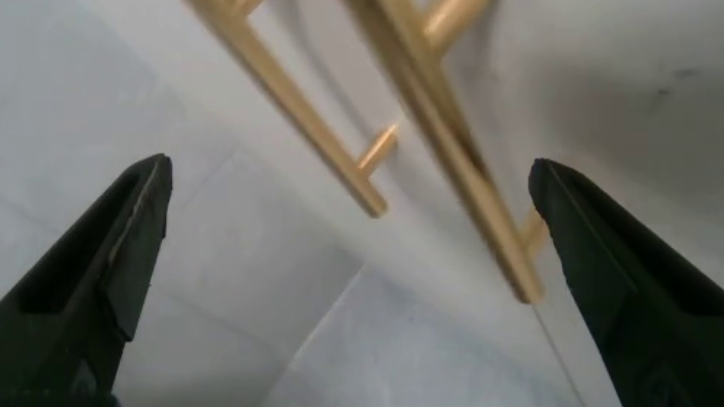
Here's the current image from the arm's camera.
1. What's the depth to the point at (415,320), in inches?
Around 32.8 inches
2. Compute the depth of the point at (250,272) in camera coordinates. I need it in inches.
Around 26.9 inches
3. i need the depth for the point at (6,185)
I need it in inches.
Around 17.4 inches
